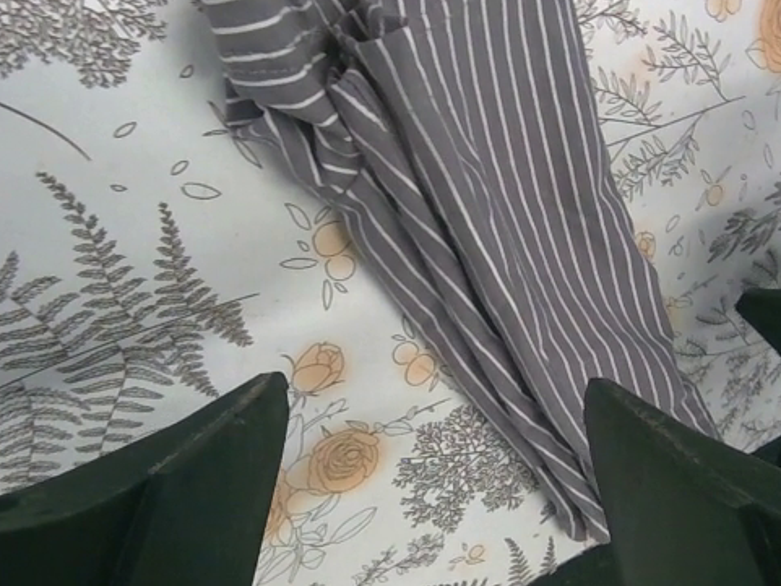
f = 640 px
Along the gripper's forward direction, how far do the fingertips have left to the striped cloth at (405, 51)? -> 7.4 centimeters
